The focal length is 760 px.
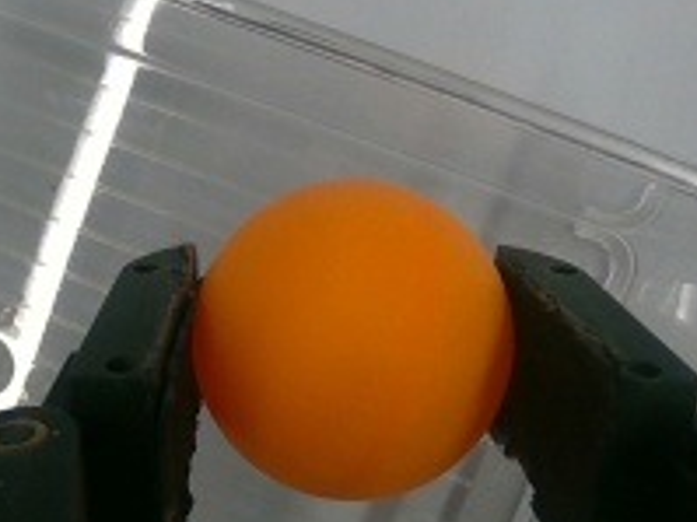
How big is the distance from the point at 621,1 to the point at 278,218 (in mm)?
115

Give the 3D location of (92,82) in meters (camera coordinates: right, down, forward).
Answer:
(-0.059, -0.041, 0.169)

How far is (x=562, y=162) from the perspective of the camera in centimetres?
16.8

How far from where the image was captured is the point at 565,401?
77 mm

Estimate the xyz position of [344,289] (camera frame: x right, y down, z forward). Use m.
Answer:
(-0.001, 0.003, 0.076)

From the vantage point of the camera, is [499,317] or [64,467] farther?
[499,317]

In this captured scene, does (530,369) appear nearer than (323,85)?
Yes

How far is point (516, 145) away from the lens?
0.168m

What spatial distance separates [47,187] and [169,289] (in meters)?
0.102

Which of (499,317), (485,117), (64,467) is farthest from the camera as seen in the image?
(485,117)

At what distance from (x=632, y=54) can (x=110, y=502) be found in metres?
0.143

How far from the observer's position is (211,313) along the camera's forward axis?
0.082 metres

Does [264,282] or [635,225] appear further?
[635,225]

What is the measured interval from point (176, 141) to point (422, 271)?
0.105 metres

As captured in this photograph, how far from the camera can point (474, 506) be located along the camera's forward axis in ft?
0.575

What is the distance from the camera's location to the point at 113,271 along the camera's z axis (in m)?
0.173

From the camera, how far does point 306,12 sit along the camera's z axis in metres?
0.167

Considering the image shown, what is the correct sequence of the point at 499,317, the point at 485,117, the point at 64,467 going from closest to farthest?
the point at 64,467
the point at 499,317
the point at 485,117

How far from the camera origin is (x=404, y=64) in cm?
16.7

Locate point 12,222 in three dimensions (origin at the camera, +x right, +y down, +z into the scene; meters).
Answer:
(-0.079, -0.009, 0.172)

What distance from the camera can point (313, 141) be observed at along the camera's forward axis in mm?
169

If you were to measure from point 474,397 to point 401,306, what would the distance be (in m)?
0.013

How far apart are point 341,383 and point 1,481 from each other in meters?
0.032
